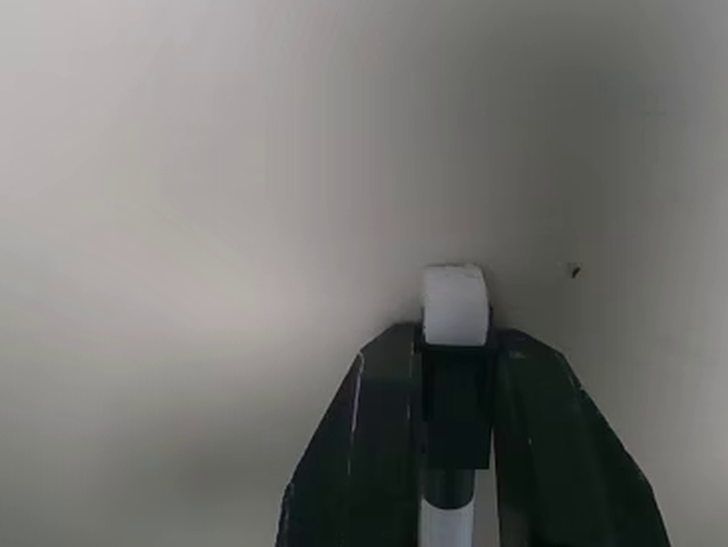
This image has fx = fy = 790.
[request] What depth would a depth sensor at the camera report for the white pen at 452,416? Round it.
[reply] 12 cm.
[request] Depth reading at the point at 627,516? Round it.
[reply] 8 cm.
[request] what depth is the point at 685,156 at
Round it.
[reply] 10 cm.
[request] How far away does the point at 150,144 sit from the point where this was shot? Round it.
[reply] 10 cm.
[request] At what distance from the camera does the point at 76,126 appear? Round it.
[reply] 10 cm.
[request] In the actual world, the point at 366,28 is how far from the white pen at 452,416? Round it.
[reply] 6 cm.
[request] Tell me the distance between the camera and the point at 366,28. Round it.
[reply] 10 cm.
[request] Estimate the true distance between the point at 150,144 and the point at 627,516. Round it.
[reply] 7 cm.
